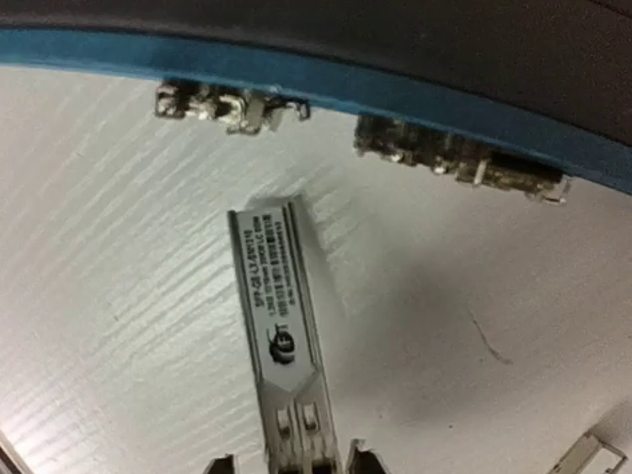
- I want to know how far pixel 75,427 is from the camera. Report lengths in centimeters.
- 11.5 centimeters or so.
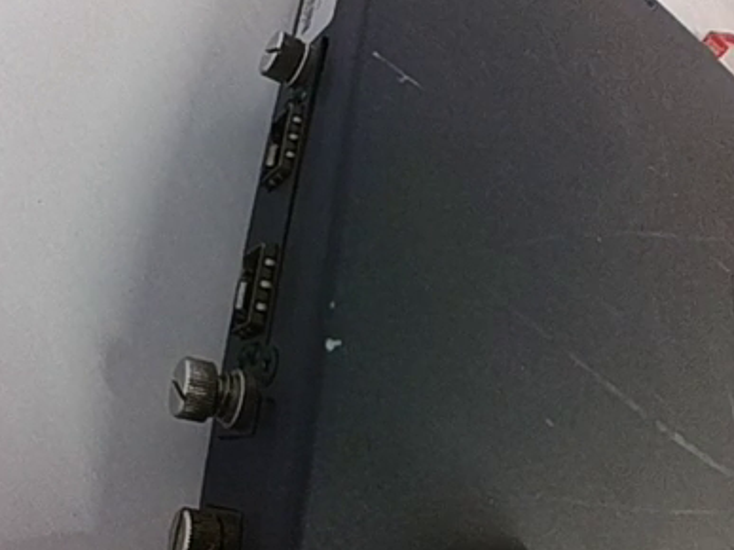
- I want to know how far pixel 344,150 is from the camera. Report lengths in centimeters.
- 9.9 centimeters or so.
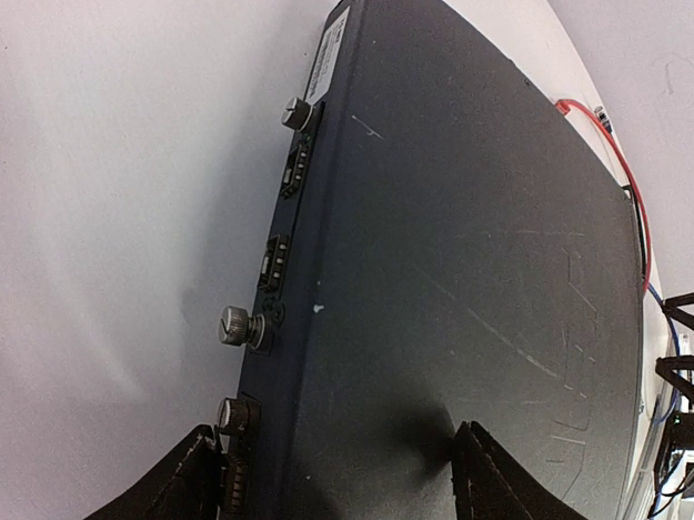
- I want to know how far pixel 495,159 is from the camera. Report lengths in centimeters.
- 13.0 centimeters or so.
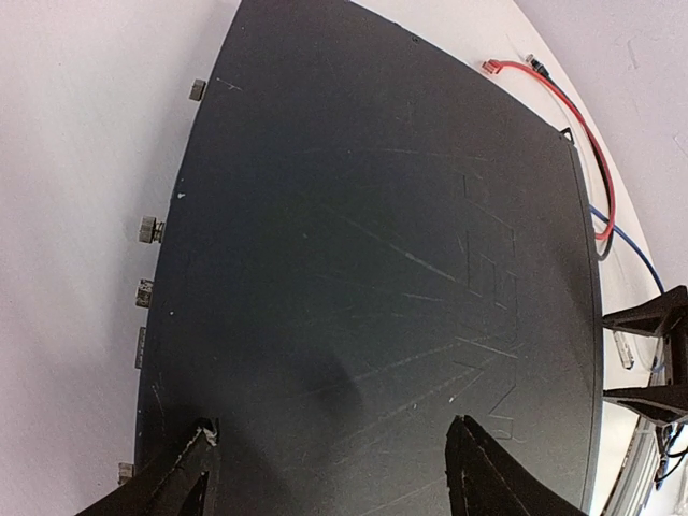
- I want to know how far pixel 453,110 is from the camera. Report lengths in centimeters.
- 17.3 centimeters or so.
